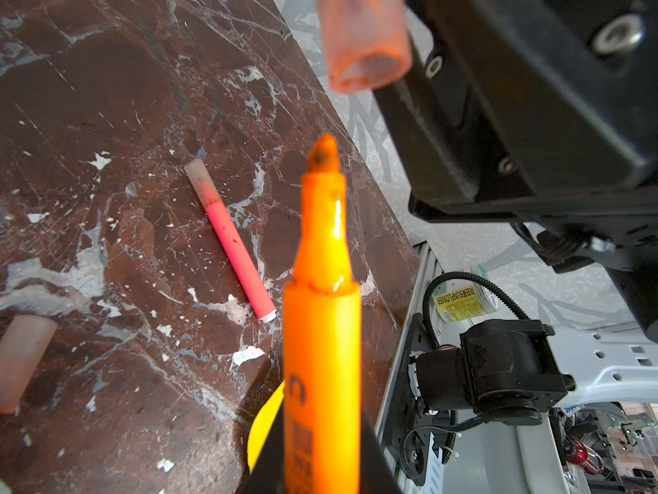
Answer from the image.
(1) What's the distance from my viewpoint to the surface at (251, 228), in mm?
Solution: That's 254 mm.
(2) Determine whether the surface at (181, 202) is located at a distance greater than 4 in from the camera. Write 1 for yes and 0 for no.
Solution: 1
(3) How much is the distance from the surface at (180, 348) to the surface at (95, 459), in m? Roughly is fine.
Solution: Best guess: 0.06 m.
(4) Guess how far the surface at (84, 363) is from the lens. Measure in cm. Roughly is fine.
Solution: 14 cm.
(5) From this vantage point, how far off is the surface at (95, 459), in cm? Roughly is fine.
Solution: Depth: 13 cm.
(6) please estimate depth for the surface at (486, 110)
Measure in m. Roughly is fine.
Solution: Looks like 0.06 m.
